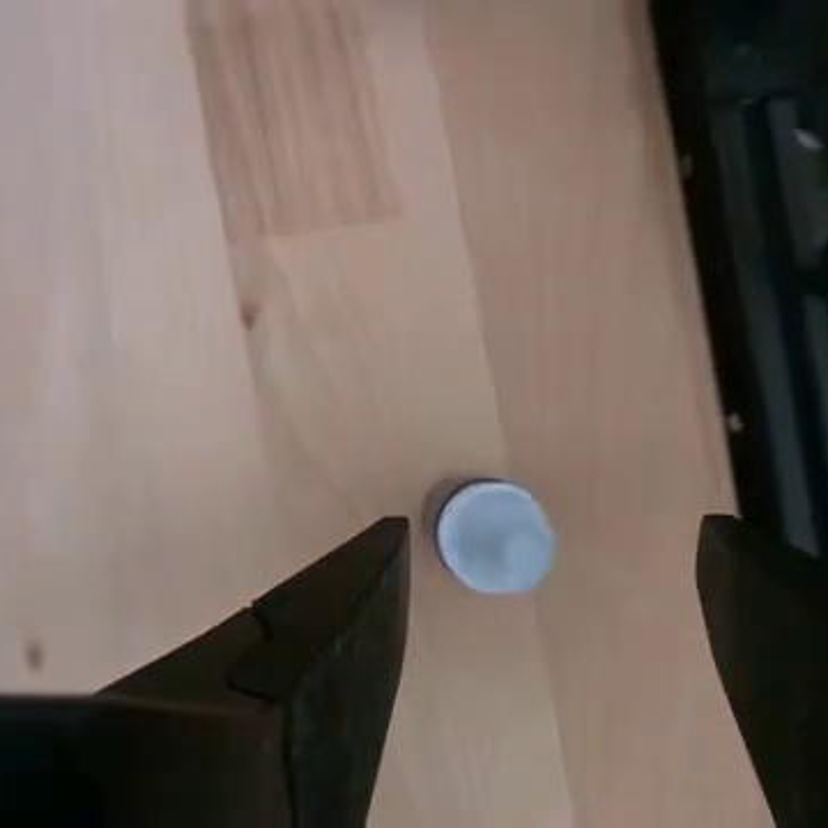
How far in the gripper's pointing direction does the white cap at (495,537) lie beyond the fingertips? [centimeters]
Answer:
~2.6 centimetres.
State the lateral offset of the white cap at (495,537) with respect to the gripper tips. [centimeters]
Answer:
0.5 centimetres left.
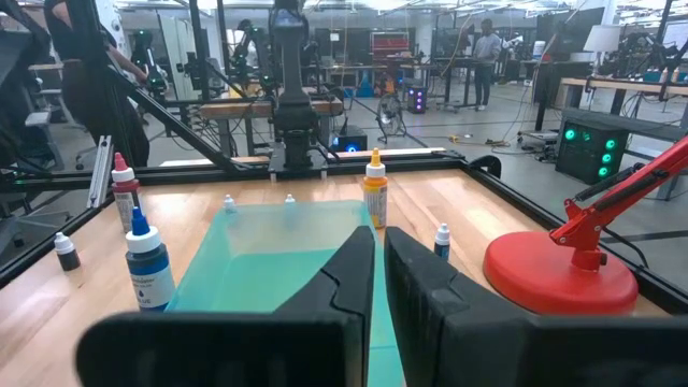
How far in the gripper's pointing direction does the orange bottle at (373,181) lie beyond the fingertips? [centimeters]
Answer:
~38.3 centimetres.
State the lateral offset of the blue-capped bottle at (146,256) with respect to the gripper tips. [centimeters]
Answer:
16.9 centimetres left.
